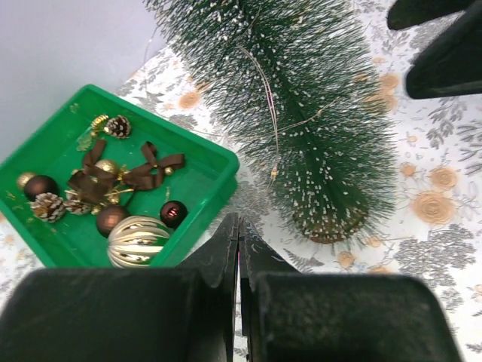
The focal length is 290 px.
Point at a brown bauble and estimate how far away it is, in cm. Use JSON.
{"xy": [110, 219], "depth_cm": 39.1}
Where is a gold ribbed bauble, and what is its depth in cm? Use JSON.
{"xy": [137, 240], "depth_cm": 33.1}
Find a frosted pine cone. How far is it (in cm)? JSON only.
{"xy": [47, 206], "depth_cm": 43.9}
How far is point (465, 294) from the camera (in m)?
0.285
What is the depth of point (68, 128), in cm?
53.4
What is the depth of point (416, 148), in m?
0.373
